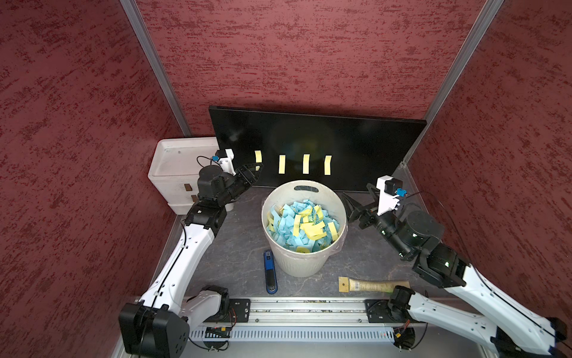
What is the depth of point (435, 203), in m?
1.020
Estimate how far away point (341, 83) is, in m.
0.927
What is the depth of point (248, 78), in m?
0.910
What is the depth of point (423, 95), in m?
0.982
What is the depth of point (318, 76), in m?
0.903
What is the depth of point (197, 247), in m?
0.479
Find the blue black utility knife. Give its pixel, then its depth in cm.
(269, 263), 83.0 cm
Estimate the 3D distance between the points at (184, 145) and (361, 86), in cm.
80.5
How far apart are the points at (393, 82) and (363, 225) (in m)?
0.704
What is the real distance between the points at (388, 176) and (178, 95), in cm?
95.8
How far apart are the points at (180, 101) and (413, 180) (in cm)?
126.8
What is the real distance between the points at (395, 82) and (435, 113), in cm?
27.0
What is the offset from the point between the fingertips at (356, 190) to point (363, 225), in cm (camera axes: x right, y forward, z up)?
-0.2, -7.0, -8.3
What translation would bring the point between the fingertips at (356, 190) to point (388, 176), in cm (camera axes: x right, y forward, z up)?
4.9, -9.5, 3.9
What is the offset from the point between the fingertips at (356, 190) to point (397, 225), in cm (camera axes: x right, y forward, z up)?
6.7, -10.4, -7.7
